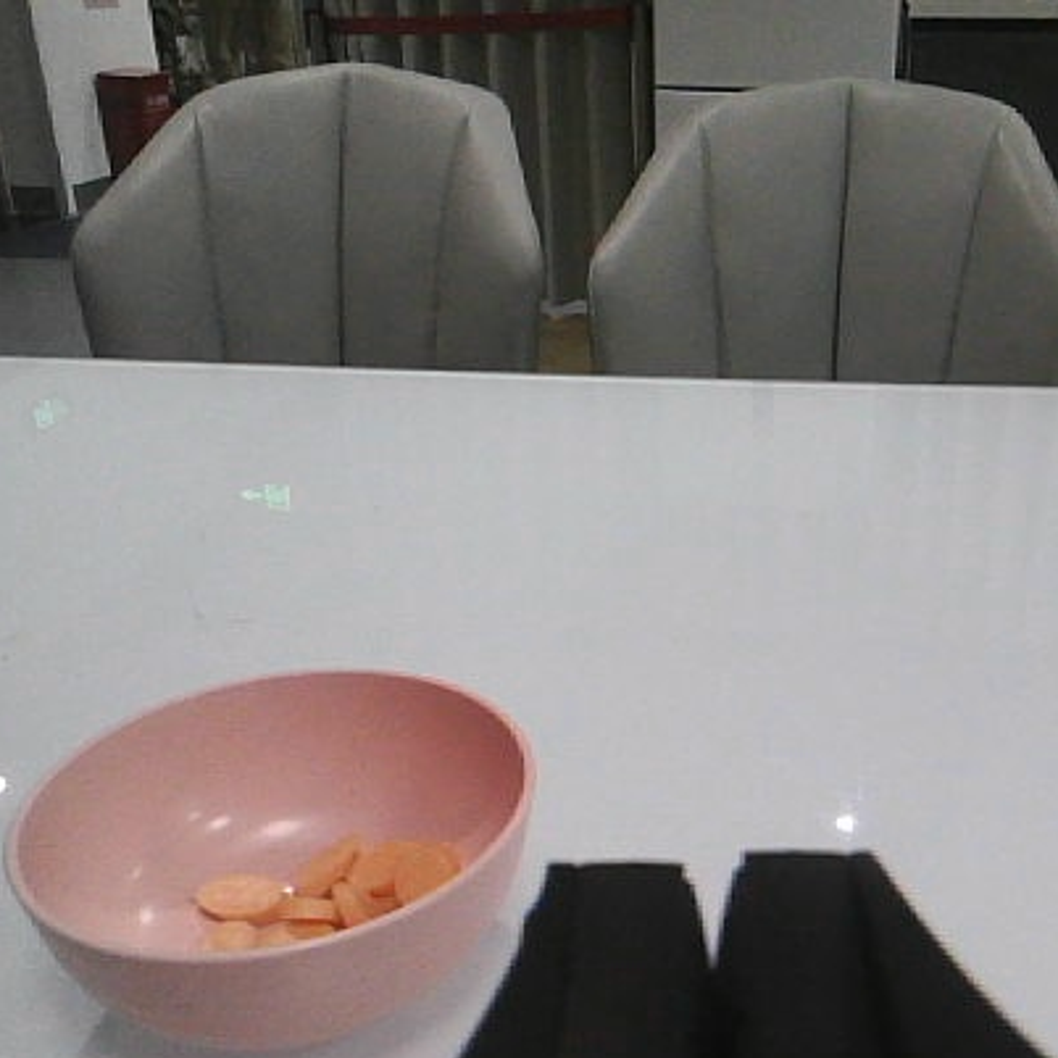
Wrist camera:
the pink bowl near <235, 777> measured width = 4.9 inches.
